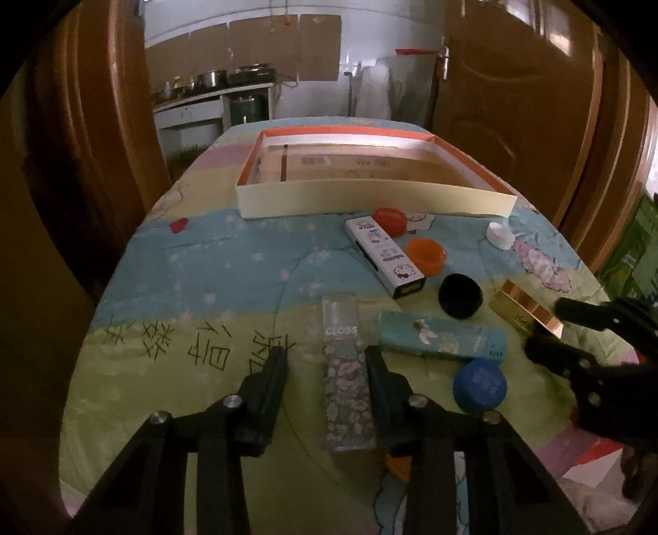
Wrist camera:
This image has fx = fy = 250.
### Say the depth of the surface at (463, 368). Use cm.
About 11.4 centimetres

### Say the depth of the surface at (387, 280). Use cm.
About 15.7 centimetres

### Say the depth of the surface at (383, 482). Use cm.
About 8.5 centimetres

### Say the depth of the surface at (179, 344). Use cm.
About 12.5 centimetres

